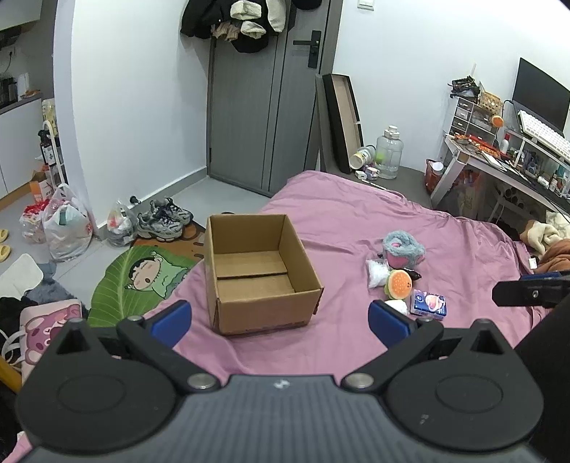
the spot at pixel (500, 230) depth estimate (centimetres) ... 72
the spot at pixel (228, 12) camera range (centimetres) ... 100
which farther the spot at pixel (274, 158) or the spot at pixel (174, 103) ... spot at pixel (274, 158)
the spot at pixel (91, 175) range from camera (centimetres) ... 102
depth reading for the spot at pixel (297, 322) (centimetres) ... 42
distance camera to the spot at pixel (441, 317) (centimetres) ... 44
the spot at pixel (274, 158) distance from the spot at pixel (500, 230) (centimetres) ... 127
